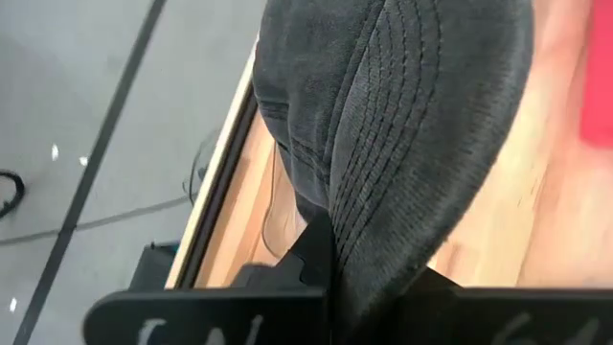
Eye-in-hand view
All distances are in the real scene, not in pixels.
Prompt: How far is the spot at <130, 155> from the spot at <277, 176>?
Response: That's roughly 127.1 centimetres.

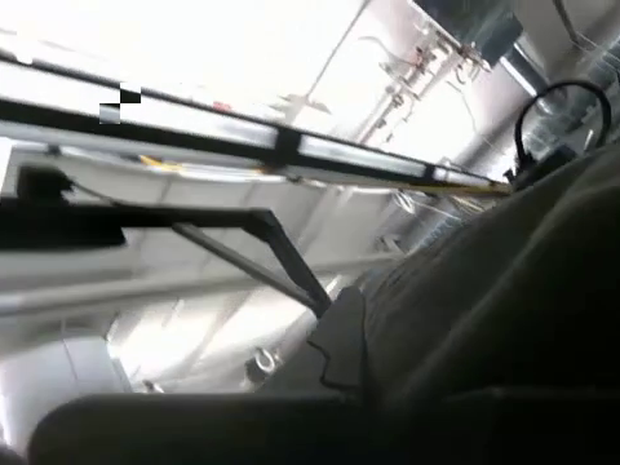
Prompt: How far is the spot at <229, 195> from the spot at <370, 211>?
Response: That's roughly 164.5 centimetres.

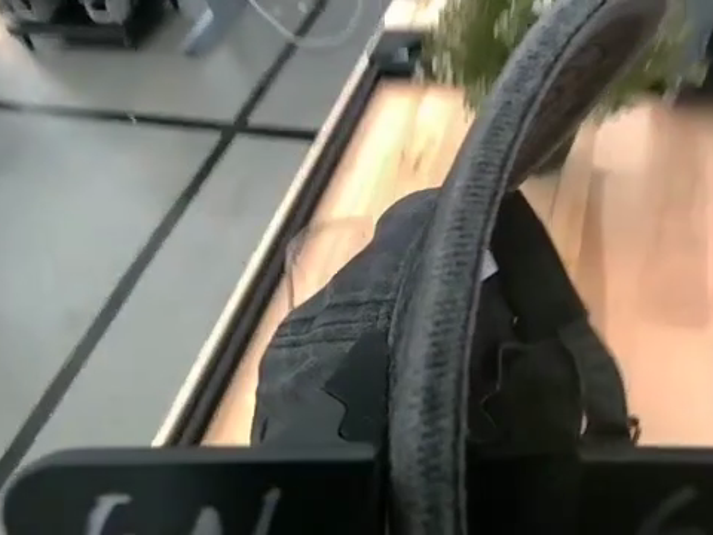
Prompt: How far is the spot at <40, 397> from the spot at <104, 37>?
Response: That's roughly 224.8 centimetres.

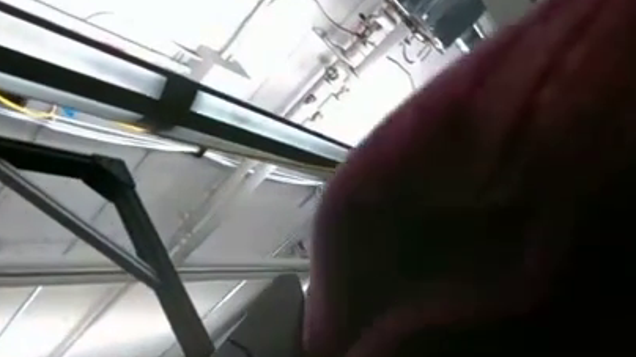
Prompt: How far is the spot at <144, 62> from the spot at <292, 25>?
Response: That's roughly 164.6 centimetres.

